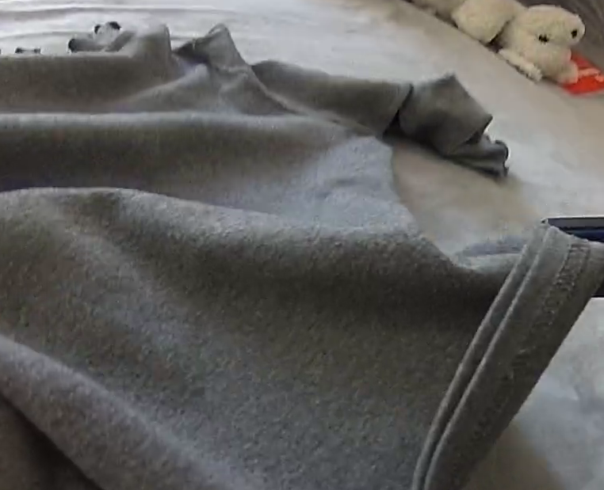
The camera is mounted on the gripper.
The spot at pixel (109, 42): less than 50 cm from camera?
Yes
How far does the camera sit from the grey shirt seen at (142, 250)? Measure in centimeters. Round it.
Approximately 20 cm
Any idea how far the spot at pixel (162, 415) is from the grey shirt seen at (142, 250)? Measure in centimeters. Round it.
Approximately 6 cm
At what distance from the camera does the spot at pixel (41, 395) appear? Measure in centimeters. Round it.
Approximately 15 cm
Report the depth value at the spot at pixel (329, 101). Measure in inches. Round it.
Approximately 16 in
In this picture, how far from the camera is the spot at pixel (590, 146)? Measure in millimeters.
Approximately 680 mm
